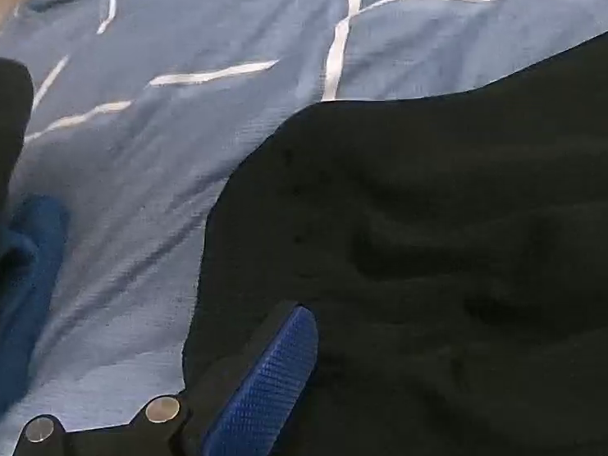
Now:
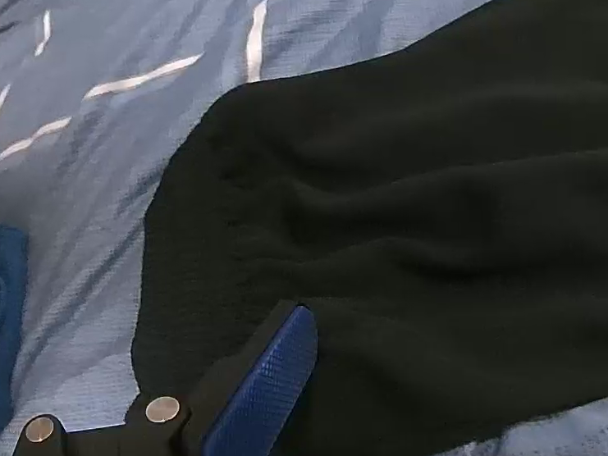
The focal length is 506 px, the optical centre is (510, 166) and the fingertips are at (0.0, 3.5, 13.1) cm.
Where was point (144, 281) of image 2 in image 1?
[201, 284]
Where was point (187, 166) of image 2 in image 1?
[256, 175]
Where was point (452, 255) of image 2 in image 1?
[513, 292]
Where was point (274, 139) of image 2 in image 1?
[348, 160]
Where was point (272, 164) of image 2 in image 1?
[345, 186]
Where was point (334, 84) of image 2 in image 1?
[413, 114]
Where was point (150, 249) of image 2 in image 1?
[209, 253]
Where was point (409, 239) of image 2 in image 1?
[474, 273]
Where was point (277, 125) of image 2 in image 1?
[353, 147]
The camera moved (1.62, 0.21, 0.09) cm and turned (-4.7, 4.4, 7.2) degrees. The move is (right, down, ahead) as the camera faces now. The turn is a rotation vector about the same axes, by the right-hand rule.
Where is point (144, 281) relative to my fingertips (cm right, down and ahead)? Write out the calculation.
Match in image 1: (201, 284)
Lens distortion: too large to triangulate
Depth by eye ≈ 13.4 cm
Right of the camera ≈ -12.3 cm
Down from the camera ≈ 3.9 cm
Offset = (right, down, depth) − fingertips = (-12.3, 3.9, 13.4) − (0.0, 3.5, 13.1) = (-12.3, 0.4, 0.3) cm
Between the fingers? no
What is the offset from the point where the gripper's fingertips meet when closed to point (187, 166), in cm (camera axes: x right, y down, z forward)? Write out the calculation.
Match in image 1: (256, 175)
Lens distortion: too large to triangulate
Depth by eye ≈ 16.5 cm
Right of the camera ≈ -12.4 cm
Down from the camera ≈ 0.0 cm
Offset = (right, down, depth) − fingertips = (-12.4, 0.0, 16.5) − (0.0, 3.5, 13.1) = (-12.4, -3.5, 3.4) cm
Between the fingers? no
